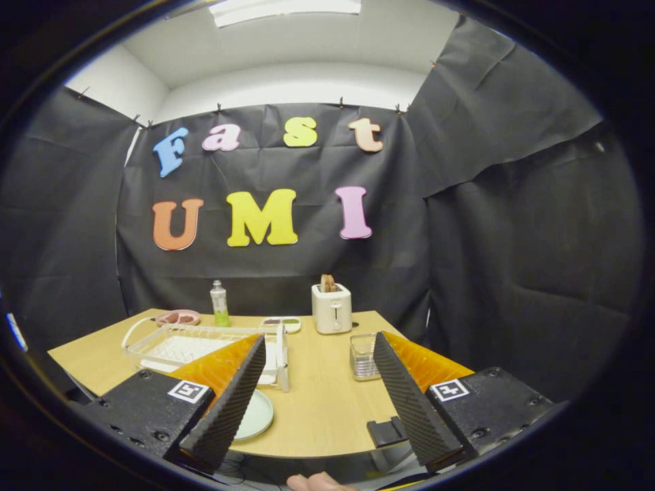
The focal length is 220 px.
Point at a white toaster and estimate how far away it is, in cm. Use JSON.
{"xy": [331, 308], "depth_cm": 72.4}
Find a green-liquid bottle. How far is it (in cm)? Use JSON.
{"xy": [218, 303], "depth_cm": 75.0}
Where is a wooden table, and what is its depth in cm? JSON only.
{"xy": [323, 409], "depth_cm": 30.6}
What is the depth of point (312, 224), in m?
1.110
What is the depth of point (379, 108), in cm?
119.5
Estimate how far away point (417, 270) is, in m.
1.137
